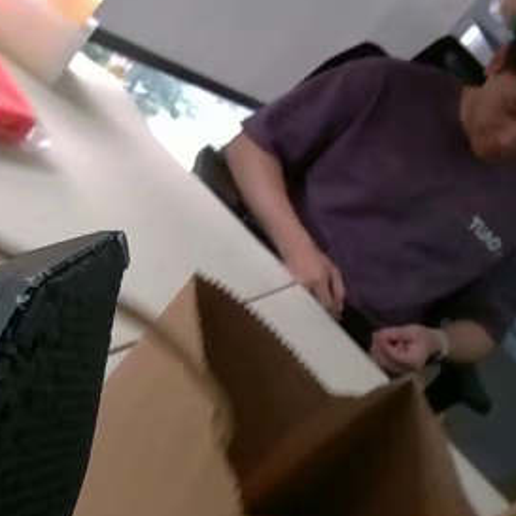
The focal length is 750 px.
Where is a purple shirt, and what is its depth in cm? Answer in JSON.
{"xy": [431, 231], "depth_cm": 113.0}
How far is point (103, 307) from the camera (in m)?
0.095
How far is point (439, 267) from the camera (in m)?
1.140
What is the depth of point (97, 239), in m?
0.098
